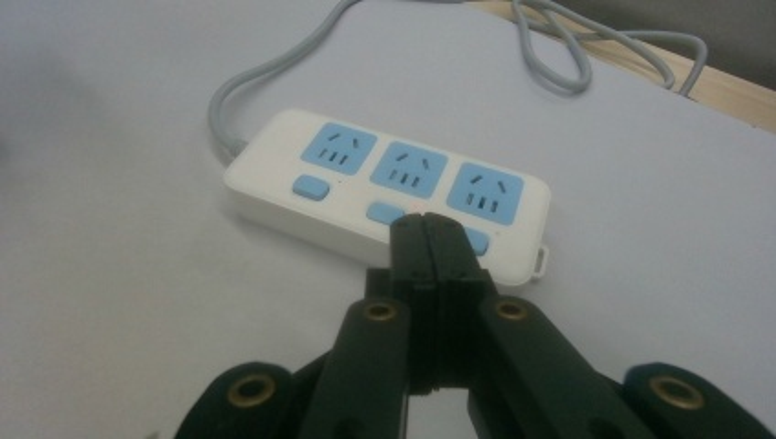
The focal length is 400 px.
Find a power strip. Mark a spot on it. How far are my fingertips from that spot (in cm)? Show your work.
Where the fingertips would meet: at (418, 242), depth ≈ 11.2 cm
Power strip: at (326, 178), depth ≈ 21.2 cm
Ahead = object depth - fingertip depth = 21.2 - 11.2 = 10.0 cm
Right of the fingertips ≈ -4.1 cm
Down from the fingertips ≈ -2.8 cm
Distance = √(ahead² + right² + down²) = √(10.0² + (-4.1)² + (-2.8)²) = 11.2 cm
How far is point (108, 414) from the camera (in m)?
0.171
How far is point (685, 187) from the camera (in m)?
0.249
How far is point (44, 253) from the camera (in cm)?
21.9
